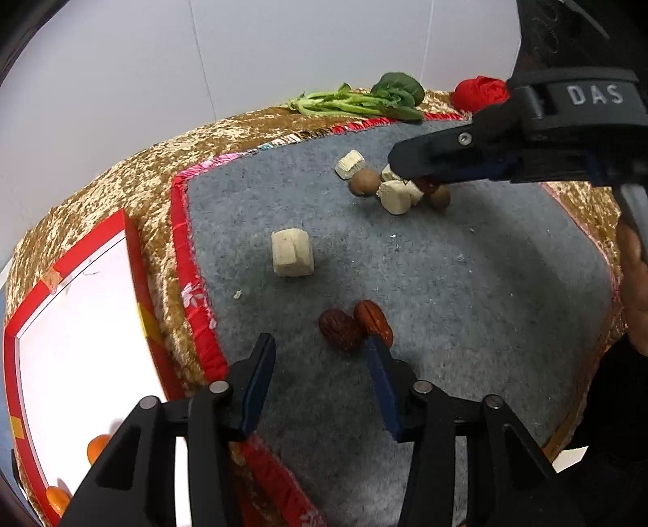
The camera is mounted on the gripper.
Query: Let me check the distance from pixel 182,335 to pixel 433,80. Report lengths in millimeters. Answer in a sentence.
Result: The direct distance between pixel 182,335 and pixel 433,80 works out to 582 millimeters.
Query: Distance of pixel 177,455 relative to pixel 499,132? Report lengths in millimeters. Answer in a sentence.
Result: The distance from pixel 499,132 to pixel 177,455 is 218 millimeters.
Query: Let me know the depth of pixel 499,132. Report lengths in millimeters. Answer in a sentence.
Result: Pixel 499,132 has a depth from the camera of 58 millimeters.
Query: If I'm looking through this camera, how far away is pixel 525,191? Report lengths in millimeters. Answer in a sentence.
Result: The image puts pixel 525,191 at a depth of 231 millimeters.
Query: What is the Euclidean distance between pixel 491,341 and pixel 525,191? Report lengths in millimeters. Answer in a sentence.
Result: Pixel 491,341 and pixel 525,191 sit about 235 millimeters from each other.
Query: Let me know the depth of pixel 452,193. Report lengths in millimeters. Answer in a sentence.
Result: Along the camera's viewing axis, pixel 452,193 is 220 millimeters out.
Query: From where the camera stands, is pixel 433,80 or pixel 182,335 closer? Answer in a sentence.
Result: Looking at pixel 433,80 and pixel 182,335, the camera sits closer to pixel 182,335.
